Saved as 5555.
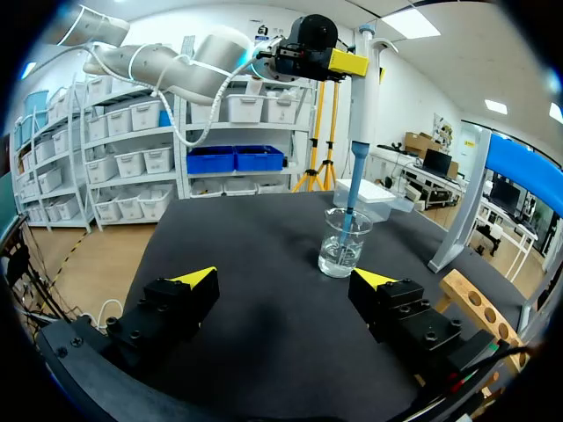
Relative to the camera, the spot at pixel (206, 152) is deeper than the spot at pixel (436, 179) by 0.47m.
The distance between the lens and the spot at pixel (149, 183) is 1.63m.
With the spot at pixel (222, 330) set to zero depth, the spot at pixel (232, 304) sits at 0.03m.
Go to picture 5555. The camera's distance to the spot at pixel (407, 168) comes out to 1.69m.
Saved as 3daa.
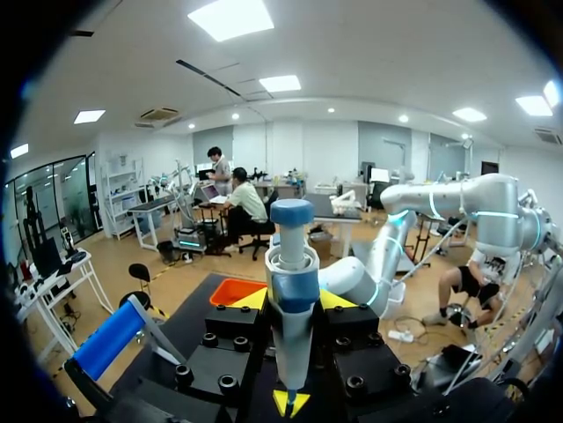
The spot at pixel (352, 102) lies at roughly 2.99m from the camera.
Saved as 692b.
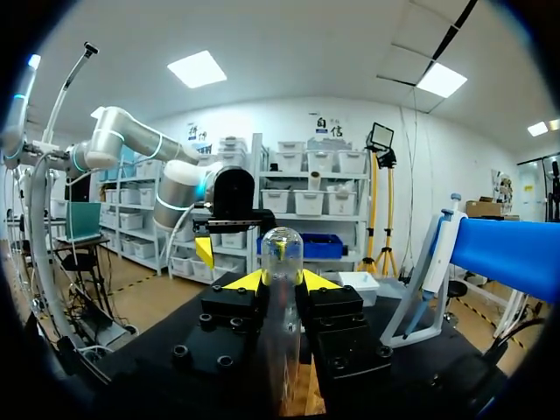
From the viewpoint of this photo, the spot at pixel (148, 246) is 2.30m away.
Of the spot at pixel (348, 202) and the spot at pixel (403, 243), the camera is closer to the spot at pixel (348, 202).
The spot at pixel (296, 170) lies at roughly 1.91m from the camera.
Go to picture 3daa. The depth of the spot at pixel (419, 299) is 1.55m.
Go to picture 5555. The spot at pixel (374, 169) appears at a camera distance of 2.56m.
